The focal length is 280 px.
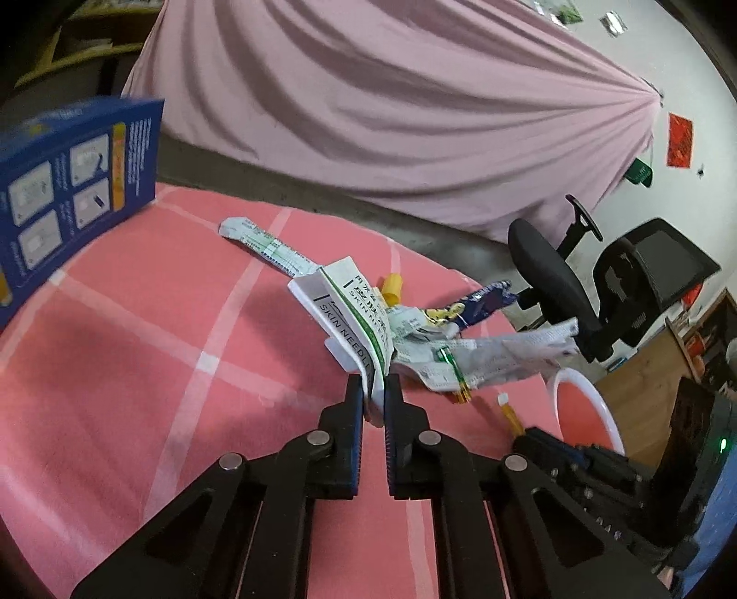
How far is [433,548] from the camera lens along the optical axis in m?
0.101

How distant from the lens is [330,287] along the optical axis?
10.1cm

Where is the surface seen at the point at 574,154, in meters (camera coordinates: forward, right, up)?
(0.746, 0.786, 0.602)

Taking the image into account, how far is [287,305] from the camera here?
17.1 cm

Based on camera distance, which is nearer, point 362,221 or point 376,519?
point 376,519

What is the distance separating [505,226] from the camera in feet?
3.300

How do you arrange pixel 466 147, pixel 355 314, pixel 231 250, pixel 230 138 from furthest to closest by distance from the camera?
pixel 466 147
pixel 230 138
pixel 231 250
pixel 355 314

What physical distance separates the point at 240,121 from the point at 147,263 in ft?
2.686

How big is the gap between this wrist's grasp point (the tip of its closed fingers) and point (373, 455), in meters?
0.039

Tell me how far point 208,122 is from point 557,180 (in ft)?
4.123

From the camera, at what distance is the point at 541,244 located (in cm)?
76.6

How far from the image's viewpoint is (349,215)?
1.066 metres

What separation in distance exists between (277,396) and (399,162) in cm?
88.9

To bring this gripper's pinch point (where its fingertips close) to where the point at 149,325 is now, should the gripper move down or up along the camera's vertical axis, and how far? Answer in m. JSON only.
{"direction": "up", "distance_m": 0.027}

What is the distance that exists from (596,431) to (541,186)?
0.899 m

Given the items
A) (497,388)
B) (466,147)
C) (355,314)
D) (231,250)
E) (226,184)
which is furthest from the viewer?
(226,184)

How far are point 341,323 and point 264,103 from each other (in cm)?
88.7

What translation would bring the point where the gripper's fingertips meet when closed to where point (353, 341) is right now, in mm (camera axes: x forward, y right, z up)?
(-22, -6, 23)

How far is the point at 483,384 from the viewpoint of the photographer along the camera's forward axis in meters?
0.205

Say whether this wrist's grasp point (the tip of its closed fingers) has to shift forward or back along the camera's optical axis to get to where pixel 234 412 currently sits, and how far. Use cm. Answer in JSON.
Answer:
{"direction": "back", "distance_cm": 1.9}

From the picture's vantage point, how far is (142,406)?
3.39 inches

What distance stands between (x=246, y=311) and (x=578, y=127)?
3.965 ft

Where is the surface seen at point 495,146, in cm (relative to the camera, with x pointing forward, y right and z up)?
(78.5, 43.2, 56.7)

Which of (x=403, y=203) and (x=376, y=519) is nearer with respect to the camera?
(x=376, y=519)

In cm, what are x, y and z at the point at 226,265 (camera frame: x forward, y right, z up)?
(16.4, -9.3, 2.9)

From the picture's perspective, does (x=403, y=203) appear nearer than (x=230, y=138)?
No

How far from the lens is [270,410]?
12.2 cm
